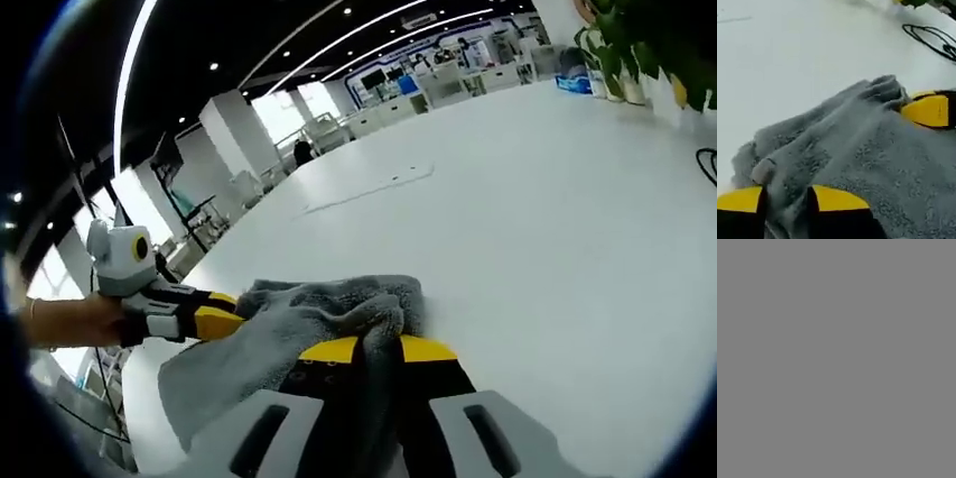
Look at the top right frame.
### is the grey towel at [890, 167] behind the point at [832, 205] depth-wise
Yes.

### Of the point at [772, 20] and the point at [945, 148], which one is farther from the camera?
The point at [772, 20].

### how far apart the point at [775, 187] and the point at [878, 198]
5.6 cm.

### The point at [937, 118] vs the point at [775, 187], which is nearer the lens?
The point at [775, 187].

### I want to know how far the point at [878, 198] is from the camera.
12.2 cm.

### What distance separates the point at [944, 113] from the camera?
19.7 cm.

### Find the distance between the grey towel at [890, 167] and the point at [832, 205].
5.6 cm.

### Work out how far the point at [937, 118] is from the point at [772, 20].
27.8 cm.

